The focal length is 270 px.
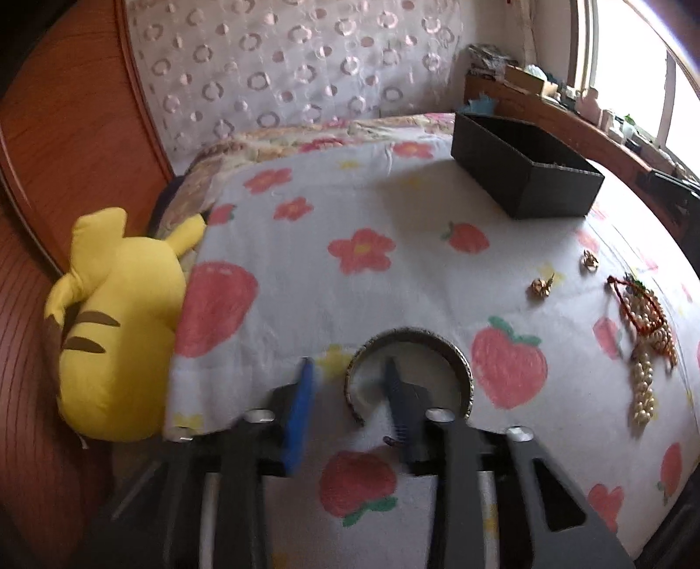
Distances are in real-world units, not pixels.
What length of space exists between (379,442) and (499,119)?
0.334 meters

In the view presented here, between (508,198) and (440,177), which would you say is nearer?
(508,198)

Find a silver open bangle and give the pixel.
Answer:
[409, 372]

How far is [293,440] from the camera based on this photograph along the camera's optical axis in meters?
0.072

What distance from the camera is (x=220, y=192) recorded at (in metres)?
0.256

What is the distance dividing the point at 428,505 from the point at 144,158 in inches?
45.35

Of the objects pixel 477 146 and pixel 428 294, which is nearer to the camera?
pixel 428 294

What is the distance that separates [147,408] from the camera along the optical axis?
0.922 feet

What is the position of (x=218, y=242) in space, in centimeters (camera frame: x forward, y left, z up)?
(20.2, 10.9, 4.6)

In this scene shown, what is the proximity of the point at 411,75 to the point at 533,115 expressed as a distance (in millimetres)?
928

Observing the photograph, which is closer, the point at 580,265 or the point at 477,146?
the point at 580,265

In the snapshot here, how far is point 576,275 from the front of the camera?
6.11 inches

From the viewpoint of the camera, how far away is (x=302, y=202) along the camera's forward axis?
22.3 cm

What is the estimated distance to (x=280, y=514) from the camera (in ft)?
0.292

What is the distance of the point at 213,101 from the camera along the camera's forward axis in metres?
1.305

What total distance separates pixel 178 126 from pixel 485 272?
2144 mm

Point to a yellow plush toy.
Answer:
(114, 324)

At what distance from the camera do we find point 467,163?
9.26 inches

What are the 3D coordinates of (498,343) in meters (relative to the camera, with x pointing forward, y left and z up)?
(0.132, -0.083, -0.026)
